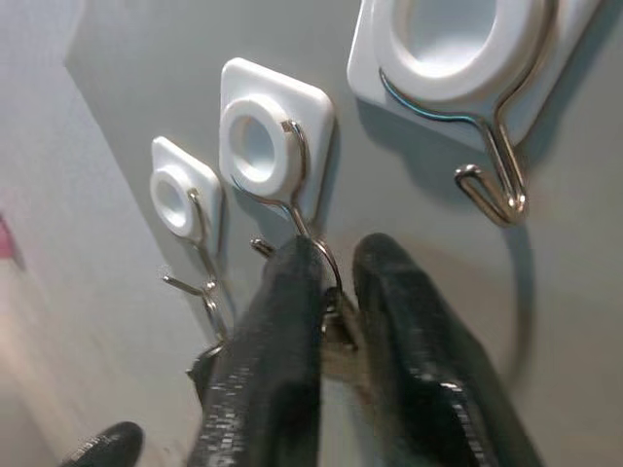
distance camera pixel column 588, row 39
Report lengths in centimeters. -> 6.9 cm.
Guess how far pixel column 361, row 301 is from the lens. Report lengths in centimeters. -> 9.0 cm.
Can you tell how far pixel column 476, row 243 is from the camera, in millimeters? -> 98 mm.
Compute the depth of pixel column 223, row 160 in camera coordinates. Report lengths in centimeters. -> 13.6 cm.
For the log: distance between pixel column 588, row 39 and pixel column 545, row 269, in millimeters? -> 48 mm.
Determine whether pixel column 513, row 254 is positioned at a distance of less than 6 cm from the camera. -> No.
